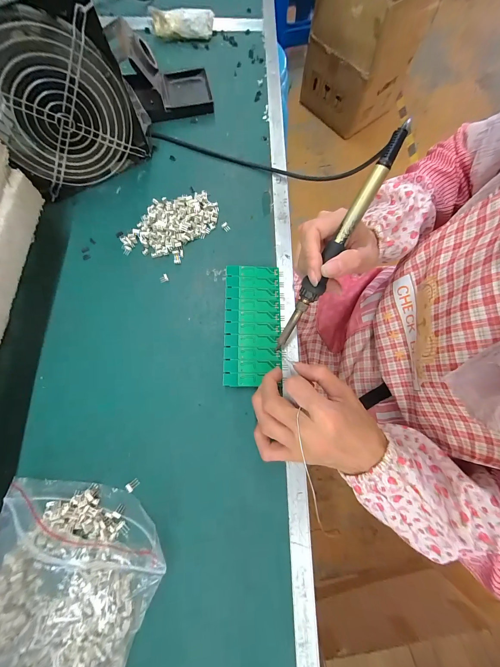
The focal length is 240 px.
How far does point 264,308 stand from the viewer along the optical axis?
277 millimetres

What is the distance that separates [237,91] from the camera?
0.369 metres

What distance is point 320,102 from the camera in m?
1.302

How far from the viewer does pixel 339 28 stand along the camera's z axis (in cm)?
112.5

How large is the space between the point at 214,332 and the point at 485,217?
10.79 inches

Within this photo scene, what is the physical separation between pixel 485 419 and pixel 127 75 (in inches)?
22.81

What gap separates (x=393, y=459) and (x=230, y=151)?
0.416 meters

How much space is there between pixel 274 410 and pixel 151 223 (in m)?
0.262

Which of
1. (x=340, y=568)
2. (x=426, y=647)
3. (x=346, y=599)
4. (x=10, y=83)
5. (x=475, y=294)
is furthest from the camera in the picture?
(x=340, y=568)

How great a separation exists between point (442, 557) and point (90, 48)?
0.559 meters

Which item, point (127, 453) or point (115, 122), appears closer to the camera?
point (127, 453)

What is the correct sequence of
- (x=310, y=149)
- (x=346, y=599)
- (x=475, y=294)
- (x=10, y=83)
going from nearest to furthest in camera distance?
(x=475, y=294) → (x=10, y=83) → (x=346, y=599) → (x=310, y=149)

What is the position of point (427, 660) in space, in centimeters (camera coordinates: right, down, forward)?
(37.4, 68.9, 51.2)

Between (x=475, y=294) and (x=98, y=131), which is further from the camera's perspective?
(x=98, y=131)

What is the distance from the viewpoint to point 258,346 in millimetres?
265

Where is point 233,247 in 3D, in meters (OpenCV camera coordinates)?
(-0.021, -0.109, 0.308)

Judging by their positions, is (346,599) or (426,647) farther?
(346,599)

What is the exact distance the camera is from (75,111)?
254 mm

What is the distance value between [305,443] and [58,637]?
0.256 metres

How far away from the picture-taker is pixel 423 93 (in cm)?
150.0

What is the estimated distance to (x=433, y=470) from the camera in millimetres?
241

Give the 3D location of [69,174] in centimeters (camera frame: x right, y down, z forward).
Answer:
(-22.0, -19.4, 29.6)

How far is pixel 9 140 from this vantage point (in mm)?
248
